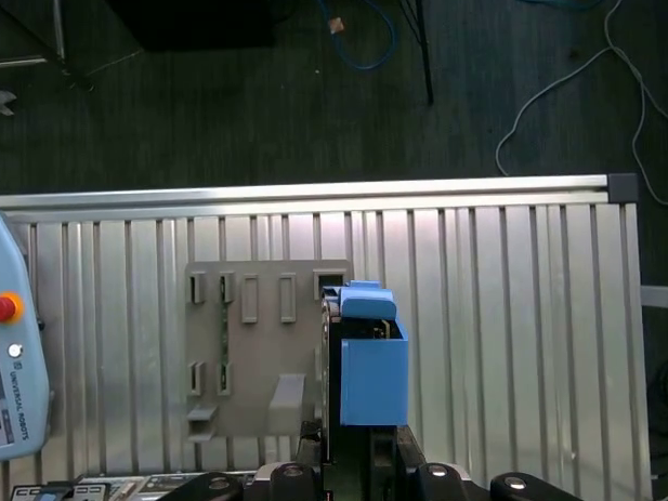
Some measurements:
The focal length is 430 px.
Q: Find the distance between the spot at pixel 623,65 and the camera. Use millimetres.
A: 1454
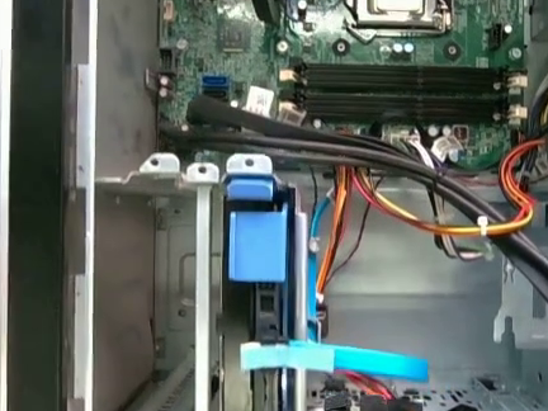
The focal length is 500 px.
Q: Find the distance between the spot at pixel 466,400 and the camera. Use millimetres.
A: 309
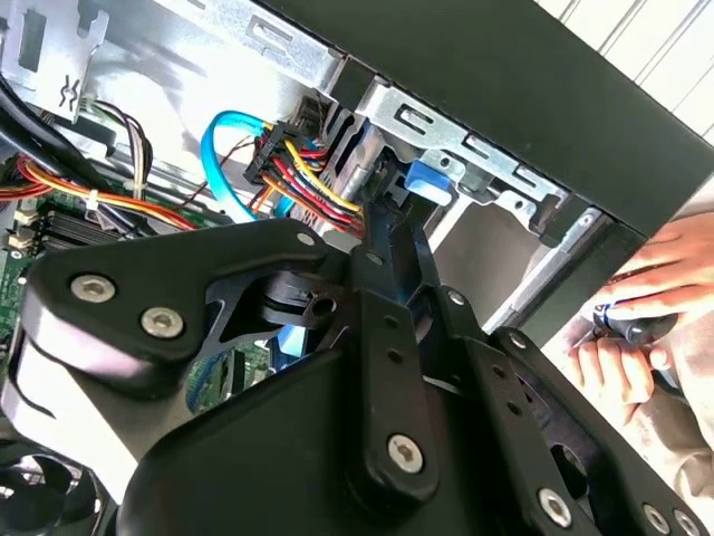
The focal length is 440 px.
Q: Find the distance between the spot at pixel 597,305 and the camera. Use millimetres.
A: 409
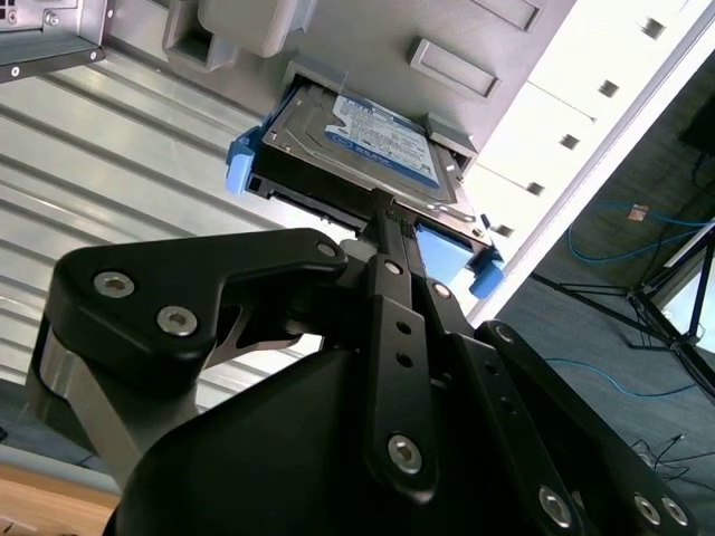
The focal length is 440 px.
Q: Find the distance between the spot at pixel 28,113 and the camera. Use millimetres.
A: 314
